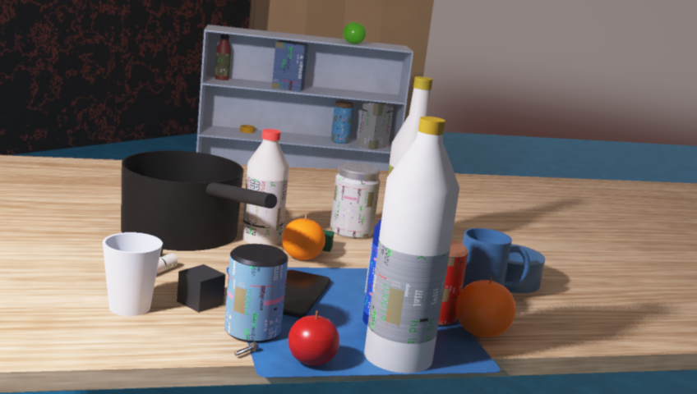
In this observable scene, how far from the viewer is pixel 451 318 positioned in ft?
3.916

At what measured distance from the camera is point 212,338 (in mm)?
1081

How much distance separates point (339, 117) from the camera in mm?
2986

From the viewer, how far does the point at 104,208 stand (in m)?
1.517

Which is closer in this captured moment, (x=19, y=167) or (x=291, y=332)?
(x=291, y=332)

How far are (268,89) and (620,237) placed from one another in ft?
4.953

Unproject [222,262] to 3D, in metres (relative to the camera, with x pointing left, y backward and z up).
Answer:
(0.198, -1.333, -0.102)

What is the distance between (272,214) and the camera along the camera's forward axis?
1414 millimetres

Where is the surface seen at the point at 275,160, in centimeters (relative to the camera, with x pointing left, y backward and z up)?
(11.9, -139.6, 6.0)

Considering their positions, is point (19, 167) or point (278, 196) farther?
point (19, 167)

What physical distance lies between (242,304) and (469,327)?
0.313 m

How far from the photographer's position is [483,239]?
132.7 cm

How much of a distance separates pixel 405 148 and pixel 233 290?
1.498ft

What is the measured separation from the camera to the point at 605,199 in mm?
1981

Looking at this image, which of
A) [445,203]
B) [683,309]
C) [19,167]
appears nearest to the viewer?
[445,203]

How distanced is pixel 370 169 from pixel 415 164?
0.511 metres

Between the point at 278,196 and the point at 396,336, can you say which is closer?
the point at 396,336

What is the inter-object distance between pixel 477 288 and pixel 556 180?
1.020 meters

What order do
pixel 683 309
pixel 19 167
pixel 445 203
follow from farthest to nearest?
pixel 19 167 > pixel 683 309 > pixel 445 203

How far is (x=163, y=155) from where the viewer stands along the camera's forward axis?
1496 millimetres

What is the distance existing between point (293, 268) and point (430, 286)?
370mm

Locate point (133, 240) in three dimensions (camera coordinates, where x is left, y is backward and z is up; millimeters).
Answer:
(290, -1147, -59)

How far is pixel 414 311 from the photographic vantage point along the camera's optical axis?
40.41 inches
